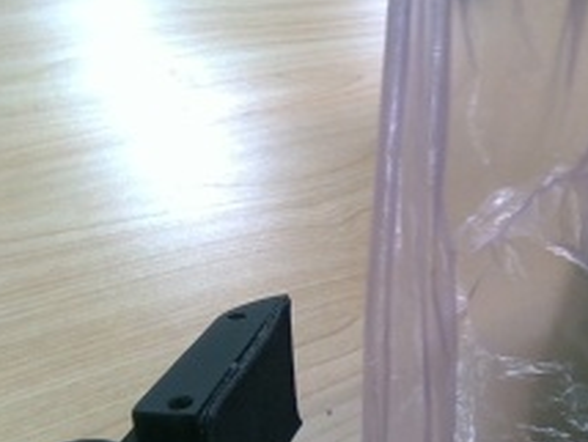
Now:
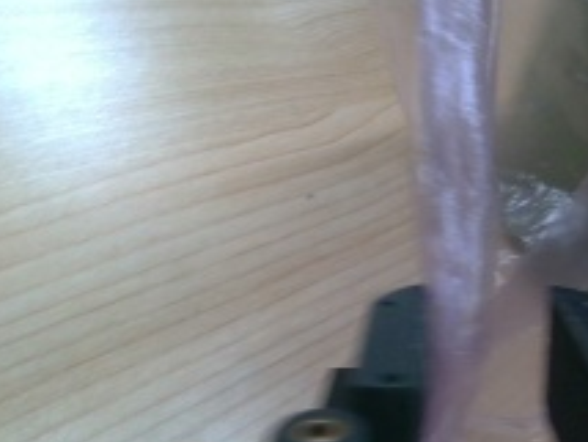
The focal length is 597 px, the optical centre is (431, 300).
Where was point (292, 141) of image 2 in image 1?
[320, 351]
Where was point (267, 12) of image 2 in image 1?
[315, 211]
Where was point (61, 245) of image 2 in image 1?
out of view
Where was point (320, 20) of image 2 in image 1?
[362, 214]
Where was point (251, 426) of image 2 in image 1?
out of view
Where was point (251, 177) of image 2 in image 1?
hidden
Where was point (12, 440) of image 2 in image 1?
out of view
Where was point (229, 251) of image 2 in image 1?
out of view
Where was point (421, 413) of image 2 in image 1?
on the gripper
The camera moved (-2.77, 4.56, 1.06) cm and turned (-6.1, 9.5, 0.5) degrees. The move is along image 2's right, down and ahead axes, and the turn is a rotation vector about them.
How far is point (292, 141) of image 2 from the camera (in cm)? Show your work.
Same point in image 1: (320, 351)
Lens distortion: small
Corrected for the turn = (320, 351) rotated by (6.1, -9.5, -0.5) degrees = (214, 290)
Shift in y = 290 - 141 = 149 px
Pixels from centre = 290 - 300 = -10 px
Depth = (focal length * move down - pixels from centre * move ahead) / shift = (597 * 4.56 - (-10) * 1.06) / 149 = (2722.32 - (-10.6)) / 149 = 2732.92 / 149 = 18.3 cm
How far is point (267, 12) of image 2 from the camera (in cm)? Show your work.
Same point in image 1: (315, 211)
Lens distortion: small
Corrected for the turn = (315, 211) rotated by (6.1, -9.5, -0.5) degrees = (203, 140)
Shift in y = 140 - 12 = 128 px
Pixels from centre = 140 - 300 = -160 px
Depth = (focal length * move down - pixels from centre * move ahead) / shift = (597 * 4.56 - (-160) * 1.06) / 128 = (2722.32 - (-169.6)) / 128 = 2891.92 / 128 = 22.6 cm
